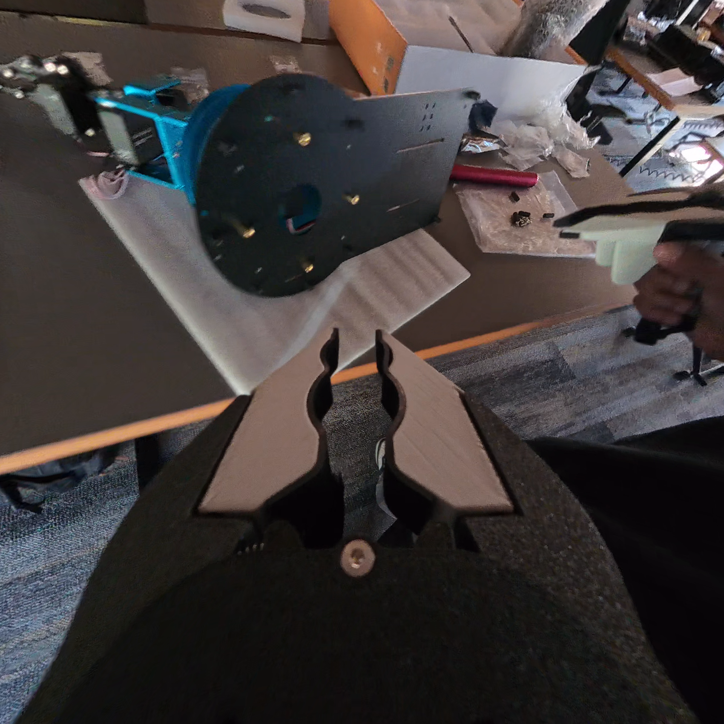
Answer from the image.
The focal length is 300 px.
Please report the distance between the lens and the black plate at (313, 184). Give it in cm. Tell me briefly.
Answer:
About 23.1 centimeters.
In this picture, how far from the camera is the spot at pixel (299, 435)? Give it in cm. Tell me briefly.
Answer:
About 8.0 centimeters.
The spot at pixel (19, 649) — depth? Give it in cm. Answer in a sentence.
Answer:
I'd estimate 88.6 centimeters.
